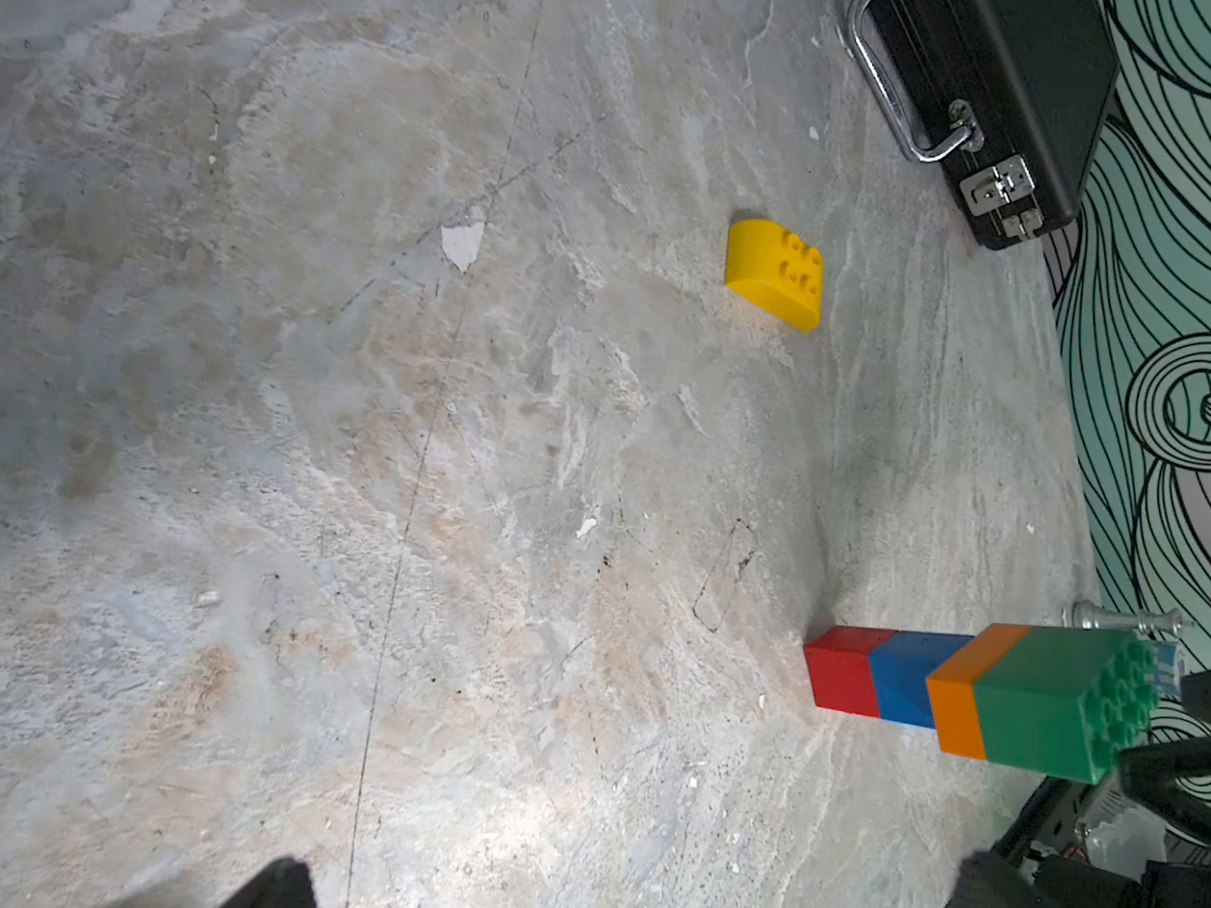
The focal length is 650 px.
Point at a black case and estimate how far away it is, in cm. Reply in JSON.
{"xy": [993, 34], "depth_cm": 40.4}
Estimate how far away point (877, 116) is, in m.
0.428
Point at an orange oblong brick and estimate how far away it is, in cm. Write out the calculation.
Position in the image: (955, 680)
Endpoints: (945, 751), (989, 626)
Span in pixels = √((989 − 945)² + (751 − 626)²) = 133 px
Actual span ≈ 5.6 cm
Depth = focal length × actual span / span in pixels = 650 × 5.6 / 133 = 27.4 cm
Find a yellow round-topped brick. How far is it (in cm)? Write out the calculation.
Position in the image: (775, 267)
Endpoints: (729, 242), (820, 294)
Span in pixels = √((820 − 729)² + (294 − 242)²) = 105 px
Actual span ≈ 5.4 cm
Depth = focal length × actual span / span in pixels = 650 × 5.4 / 105 = 33.4 cm
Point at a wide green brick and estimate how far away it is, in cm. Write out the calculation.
Position in the image: (1064, 696)
Endpoints: (975, 699), (1153, 709)
Span in pixels = √((1153 − 975)² + (709 − 699)²) = 178 px
Actual span ≈ 7.0 cm
Depth = focal length × actual span / span in pixels = 650 × 7.0 / 178 = 25.6 cm
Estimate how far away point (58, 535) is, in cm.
17.1
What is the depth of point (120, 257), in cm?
18.3
